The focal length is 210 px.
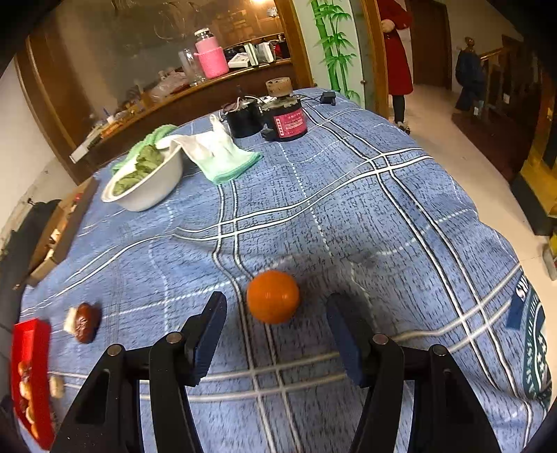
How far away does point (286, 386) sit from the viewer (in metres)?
0.107

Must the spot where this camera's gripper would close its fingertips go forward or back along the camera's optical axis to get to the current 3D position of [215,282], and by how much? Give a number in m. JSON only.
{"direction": "forward", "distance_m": 0.033}

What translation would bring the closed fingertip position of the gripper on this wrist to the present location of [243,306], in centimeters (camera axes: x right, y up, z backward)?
(-2.4, -1.1, -1.9)

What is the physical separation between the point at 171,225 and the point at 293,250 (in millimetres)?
149

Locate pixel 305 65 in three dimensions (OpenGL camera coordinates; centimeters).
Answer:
(9.0, 52.7, -47.9)

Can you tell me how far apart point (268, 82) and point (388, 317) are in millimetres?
292

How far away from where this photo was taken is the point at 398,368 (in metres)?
0.055

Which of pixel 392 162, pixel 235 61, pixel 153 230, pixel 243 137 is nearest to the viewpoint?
pixel 392 162

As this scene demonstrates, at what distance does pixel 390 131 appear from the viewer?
203mm

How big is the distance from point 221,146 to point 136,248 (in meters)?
0.172

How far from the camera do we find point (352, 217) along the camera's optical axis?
0.527 feet

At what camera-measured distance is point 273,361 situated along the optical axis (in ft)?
0.392

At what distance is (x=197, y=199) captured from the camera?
0.780ft

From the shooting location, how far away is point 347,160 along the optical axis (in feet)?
0.657

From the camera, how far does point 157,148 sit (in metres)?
0.274

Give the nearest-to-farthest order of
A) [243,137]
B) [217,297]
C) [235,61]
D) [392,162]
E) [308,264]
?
[217,297] < [308,264] < [392,162] < [243,137] < [235,61]

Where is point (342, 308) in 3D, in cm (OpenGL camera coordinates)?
(3.3, -3.3, -9.8)

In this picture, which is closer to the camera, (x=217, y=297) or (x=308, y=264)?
(x=217, y=297)

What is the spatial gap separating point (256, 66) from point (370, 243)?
63.3cm

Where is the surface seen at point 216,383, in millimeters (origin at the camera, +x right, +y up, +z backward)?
(-40, -96, -116)

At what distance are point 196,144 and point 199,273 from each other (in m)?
0.191

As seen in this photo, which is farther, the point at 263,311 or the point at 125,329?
the point at 125,329

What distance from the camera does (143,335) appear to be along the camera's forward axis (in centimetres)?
15.0

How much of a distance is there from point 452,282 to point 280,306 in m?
0.116

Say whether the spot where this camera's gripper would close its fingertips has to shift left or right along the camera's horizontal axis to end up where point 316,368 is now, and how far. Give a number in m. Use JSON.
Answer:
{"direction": "right", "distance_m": 0.024}

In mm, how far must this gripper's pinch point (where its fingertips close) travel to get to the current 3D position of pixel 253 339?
34
